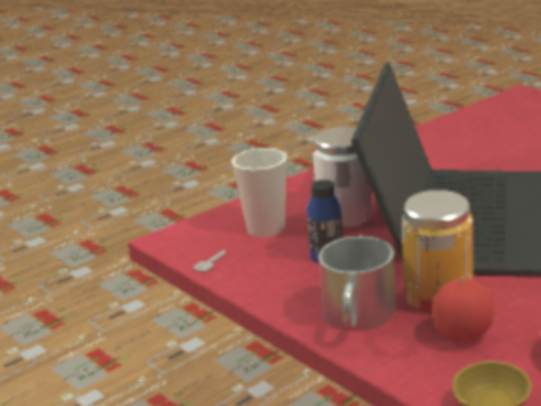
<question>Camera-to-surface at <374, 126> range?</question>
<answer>1.20 metres</answer>
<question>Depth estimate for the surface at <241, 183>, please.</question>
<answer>1.28 metres</answer>
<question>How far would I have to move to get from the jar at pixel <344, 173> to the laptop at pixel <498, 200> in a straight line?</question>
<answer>0.23 metres</answer>
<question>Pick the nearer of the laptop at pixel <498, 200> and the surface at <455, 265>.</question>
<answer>the surface at <455, 265></answer>
